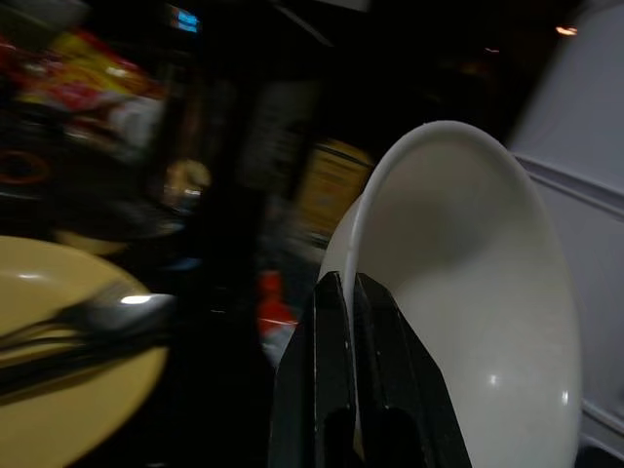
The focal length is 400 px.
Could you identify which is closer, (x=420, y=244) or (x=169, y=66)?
(x=420, y=244)

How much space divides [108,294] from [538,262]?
0.894 feet

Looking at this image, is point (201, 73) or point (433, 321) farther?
point (201, 73)

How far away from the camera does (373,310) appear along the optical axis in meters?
0.084

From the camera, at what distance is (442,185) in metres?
0.148

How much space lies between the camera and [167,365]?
26.8cm

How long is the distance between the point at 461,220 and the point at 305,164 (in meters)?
0.318

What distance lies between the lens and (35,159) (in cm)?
44.1

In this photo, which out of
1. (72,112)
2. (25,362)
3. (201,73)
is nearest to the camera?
(25,362)

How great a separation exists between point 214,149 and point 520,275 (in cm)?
29.8

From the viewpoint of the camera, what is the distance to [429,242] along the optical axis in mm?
162

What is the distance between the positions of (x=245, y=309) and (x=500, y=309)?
249 mm

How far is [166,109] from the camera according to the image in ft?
1.260

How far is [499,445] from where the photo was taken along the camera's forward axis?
0.487 feet

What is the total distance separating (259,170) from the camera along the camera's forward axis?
0.414 meters

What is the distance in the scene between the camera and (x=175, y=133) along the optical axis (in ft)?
1.272

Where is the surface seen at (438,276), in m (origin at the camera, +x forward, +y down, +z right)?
(0.168, 0.022, 0.053)

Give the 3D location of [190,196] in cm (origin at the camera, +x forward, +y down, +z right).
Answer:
(39.8, -2.8, -12.2)

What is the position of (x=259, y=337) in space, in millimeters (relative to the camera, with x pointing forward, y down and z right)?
(337, 96, -45)

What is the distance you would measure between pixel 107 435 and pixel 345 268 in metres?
0.180

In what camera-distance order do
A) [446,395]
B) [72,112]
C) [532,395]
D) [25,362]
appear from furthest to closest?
[72,112] → [25,362] → [532,395] → [446,395]
